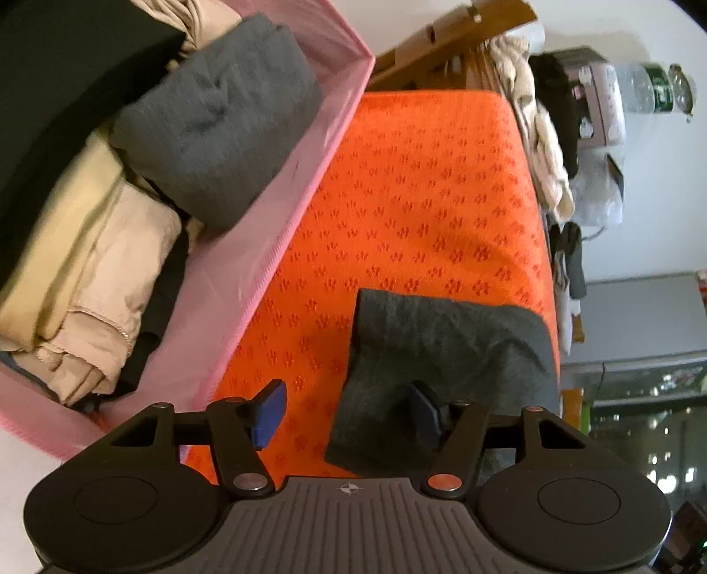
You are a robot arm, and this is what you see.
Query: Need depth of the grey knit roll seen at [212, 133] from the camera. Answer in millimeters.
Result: ~178 mm
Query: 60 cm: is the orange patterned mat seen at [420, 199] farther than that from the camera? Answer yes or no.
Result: No
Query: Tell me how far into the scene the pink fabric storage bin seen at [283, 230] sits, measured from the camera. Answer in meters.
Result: ~0.166 m
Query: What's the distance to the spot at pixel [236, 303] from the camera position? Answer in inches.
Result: ~6.0 in
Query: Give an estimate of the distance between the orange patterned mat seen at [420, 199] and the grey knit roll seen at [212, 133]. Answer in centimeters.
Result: ~16.8 cm
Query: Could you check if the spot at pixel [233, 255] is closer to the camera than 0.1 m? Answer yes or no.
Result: No
